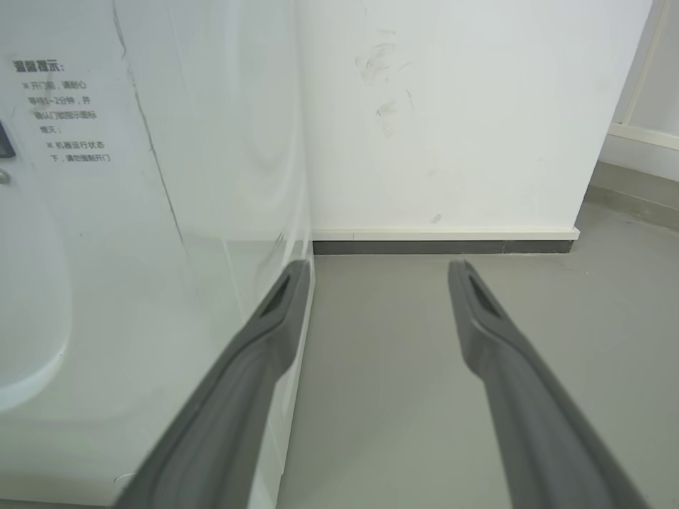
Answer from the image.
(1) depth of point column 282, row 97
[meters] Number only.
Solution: 0.494
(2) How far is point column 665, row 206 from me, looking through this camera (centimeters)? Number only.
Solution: 106.5
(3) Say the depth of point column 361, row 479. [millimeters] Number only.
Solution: 487
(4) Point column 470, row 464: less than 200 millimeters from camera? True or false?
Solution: false
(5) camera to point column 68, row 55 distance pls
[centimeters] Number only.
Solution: 15.3
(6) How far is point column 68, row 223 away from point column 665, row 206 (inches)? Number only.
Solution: 60.5
